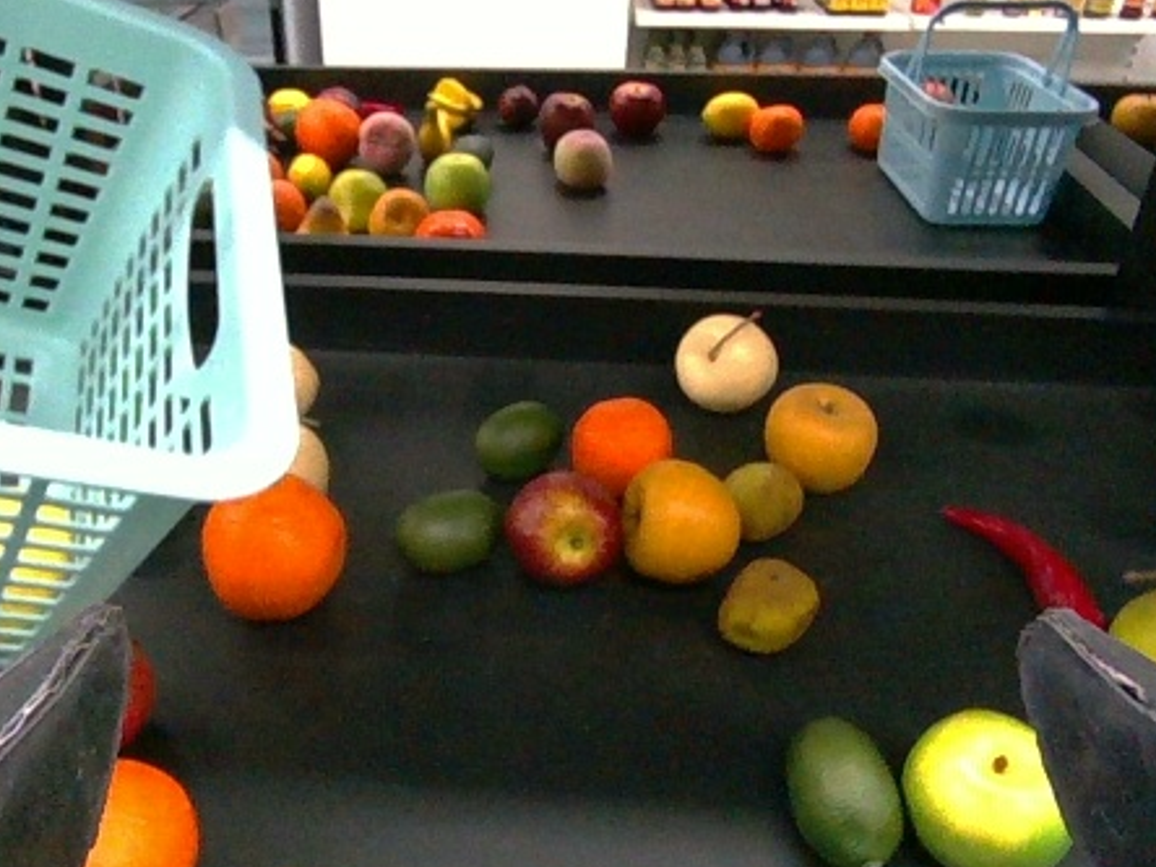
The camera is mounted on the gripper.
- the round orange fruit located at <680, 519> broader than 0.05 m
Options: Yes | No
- Yes
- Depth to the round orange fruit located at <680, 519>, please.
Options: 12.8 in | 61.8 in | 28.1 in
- 28.1 in
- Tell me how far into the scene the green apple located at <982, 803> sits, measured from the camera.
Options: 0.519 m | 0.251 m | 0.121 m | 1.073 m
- 0.519 m
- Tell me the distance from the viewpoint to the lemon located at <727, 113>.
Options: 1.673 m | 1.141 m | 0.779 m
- 1.673 m
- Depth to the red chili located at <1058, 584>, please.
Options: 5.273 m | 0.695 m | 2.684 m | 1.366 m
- 0.695 m
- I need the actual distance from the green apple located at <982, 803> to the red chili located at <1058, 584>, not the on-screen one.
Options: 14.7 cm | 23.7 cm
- 23.7 cm
